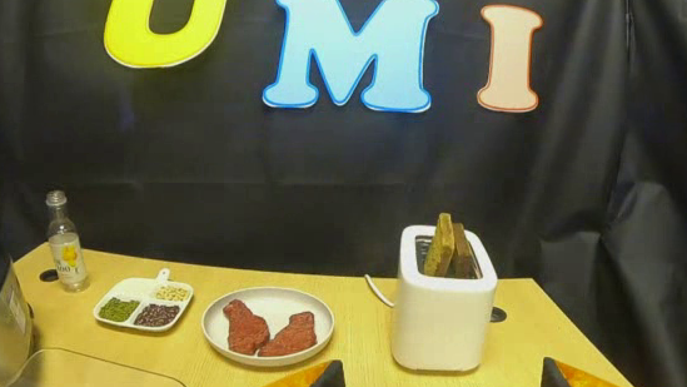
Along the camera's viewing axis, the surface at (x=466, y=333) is 0.460 m out.
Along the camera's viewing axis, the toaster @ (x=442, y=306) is 0.453 m out.
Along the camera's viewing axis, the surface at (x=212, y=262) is 0.908 m out.
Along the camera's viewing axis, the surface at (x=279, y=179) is 0.879 m out.
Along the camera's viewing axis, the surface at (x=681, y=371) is 0.508 m out.
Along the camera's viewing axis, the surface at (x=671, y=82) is 0.663 m out.
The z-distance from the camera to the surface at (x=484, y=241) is 0.948 m.
